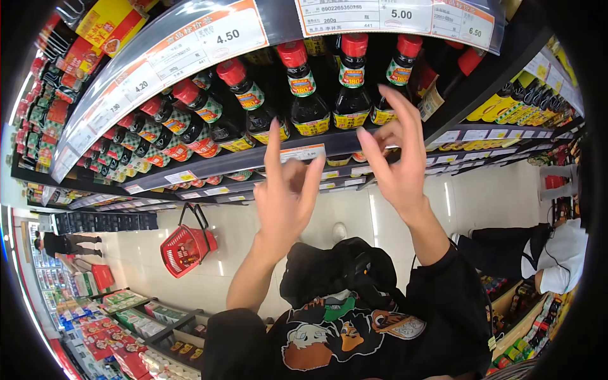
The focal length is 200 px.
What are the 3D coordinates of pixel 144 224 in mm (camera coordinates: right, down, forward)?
(-1423, 374, 1373)

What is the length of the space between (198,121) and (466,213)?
80.18 inches

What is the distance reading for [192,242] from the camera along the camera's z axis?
4.587 feet

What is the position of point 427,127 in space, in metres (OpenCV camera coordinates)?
(0.246, -0.108, 0.295)

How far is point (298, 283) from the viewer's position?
507 millimetres

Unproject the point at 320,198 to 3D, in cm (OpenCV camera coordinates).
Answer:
(16.4, 9.7, 134.5)

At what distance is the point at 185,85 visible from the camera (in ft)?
0.62

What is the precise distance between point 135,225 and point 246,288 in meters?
1.68

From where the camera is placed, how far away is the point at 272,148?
221 millimetres

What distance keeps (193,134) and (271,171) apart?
0.20 metres

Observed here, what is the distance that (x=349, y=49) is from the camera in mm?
179

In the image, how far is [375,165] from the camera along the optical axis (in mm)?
223

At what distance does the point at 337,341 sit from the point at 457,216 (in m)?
1.67

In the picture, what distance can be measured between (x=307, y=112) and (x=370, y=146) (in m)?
0.12

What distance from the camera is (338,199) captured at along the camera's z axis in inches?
51.56

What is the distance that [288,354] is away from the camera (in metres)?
0.21

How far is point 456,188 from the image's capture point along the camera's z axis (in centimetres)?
194.8

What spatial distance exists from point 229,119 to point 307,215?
0.19 metres
